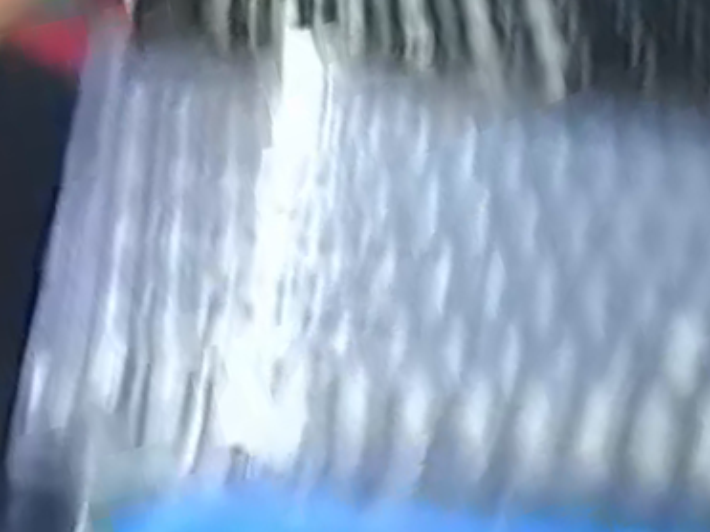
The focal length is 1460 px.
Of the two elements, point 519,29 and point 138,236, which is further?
point 519,29

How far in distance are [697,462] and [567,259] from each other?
0.105 m

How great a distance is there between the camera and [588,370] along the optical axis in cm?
51.9

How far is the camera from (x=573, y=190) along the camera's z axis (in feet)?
1.999

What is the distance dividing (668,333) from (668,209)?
8.9 cm

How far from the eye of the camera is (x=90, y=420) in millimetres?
455

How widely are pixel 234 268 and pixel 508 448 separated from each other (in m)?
0.117

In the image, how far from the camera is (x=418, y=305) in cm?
52.2

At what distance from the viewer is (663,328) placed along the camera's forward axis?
0.549 metres

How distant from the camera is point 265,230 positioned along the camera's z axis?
0.540m

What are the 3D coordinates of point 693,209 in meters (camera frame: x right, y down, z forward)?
(0.140, -0.024, 0.623)

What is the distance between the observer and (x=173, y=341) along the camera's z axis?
48.4cm

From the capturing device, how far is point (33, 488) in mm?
451

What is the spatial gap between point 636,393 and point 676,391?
0.054 feet

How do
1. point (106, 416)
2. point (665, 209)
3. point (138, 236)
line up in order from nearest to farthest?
point (106, 416)
point (138, 236)
point (665, 209)

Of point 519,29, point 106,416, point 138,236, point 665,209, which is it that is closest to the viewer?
point 106,416

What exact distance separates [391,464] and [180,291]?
0.095 meters

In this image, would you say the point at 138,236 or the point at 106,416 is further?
the point at 138,236

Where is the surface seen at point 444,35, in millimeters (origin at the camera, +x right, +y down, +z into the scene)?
(45, -117, 742)

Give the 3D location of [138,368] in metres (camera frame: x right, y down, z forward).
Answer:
(-0.070, 0.033, 0.470)

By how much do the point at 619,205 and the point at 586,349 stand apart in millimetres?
100

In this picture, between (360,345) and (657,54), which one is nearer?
(360,345)

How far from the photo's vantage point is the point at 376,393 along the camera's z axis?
19.23 inches
